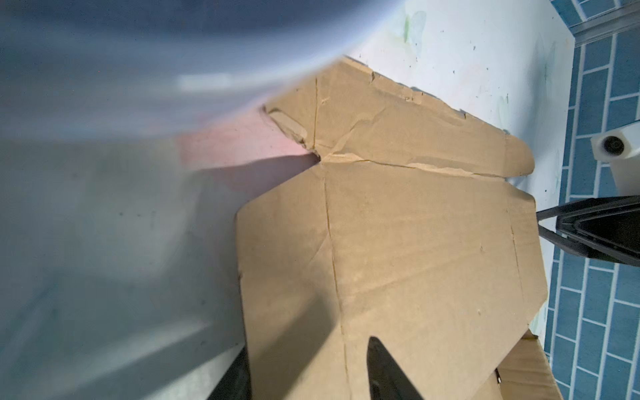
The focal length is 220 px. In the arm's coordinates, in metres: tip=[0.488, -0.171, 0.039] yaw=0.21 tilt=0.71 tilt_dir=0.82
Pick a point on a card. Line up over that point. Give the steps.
Card: pixel (415, 259)
Going straight down, the gripper lands at: (303, 342)
Error right in the picture: about 0.091 m
Error up in the picture: about 0.020 m
Picture right, in the arm's axes = (cos(yaw), sin(yaw)) = (cos(0.21), sin(0.21)) = (0.978, 0.208)
Picture up, in the arm's axes = (-sin(yaw), cos(yaw)) = (-0.208, 0.978)
Move = error right * picture right + error up * picture up = 0.091 * (0.978, 0.208) + 0.020 * (-0.208, 0.978) = (0.085, 0.038) m
Goal = tip + move = (0.488, -0.171) + (0.085, 0.038) = (0.573, -0.133) m
Distance to move = sqrt(0.085^2 + 0.038^2) = 0.093 m
Lined up before moving (within 0.02 m)? 0.093 >= 0.02, so no
